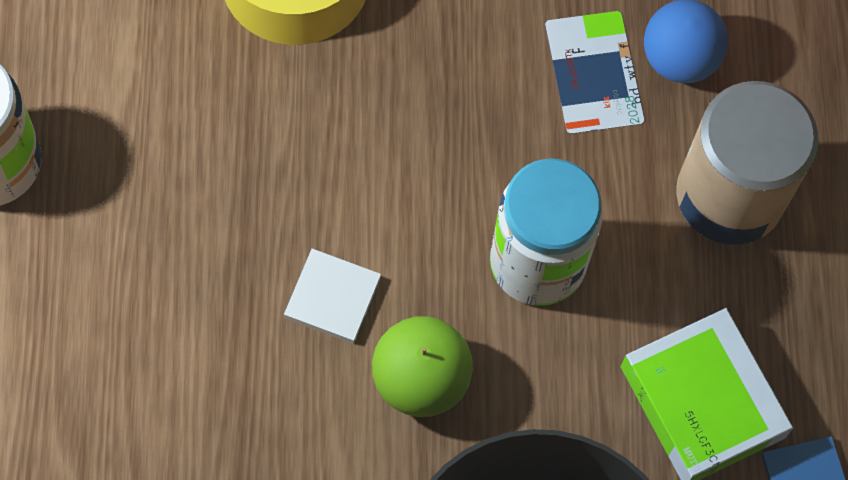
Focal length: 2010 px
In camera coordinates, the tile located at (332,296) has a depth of 1.32 meters.
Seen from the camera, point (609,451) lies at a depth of 1.20 meters.
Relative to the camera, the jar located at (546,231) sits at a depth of 1.23 meters.
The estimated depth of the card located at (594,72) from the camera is 1.39 meters.
